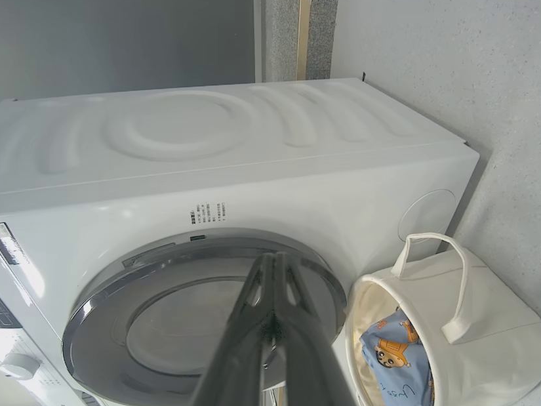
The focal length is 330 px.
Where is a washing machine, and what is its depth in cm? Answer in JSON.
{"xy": [82, 227], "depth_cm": 40.4}
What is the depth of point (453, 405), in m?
0.397
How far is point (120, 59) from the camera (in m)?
0.931
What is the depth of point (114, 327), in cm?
50.8
